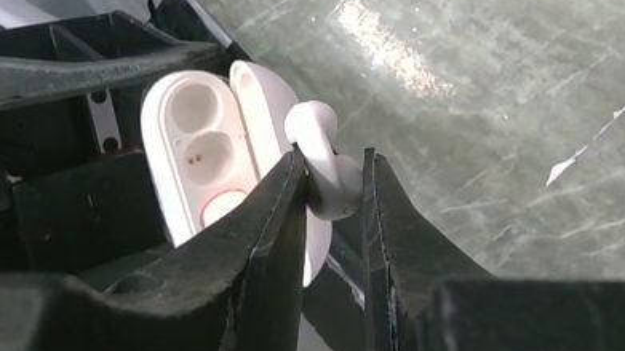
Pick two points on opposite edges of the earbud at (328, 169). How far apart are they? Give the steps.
True size ≈ 2.8 cm
Edges: (307, 103), (344, 216)
Size in the image = sqrt((344 - 307)^2 + (216 - 103)^2) = 119 px
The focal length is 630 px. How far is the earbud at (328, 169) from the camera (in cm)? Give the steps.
Distance = focal length * true size / size in the image = 630 * 2.8 / 119 = 14.8 cm
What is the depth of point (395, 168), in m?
0.491
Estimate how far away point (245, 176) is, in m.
0.171
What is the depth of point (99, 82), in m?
0.180
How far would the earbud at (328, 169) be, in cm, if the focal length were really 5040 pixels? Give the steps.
Distance = focal length * true size / size in the image = 5040 * 2.8 / 119 = 118.6 cm
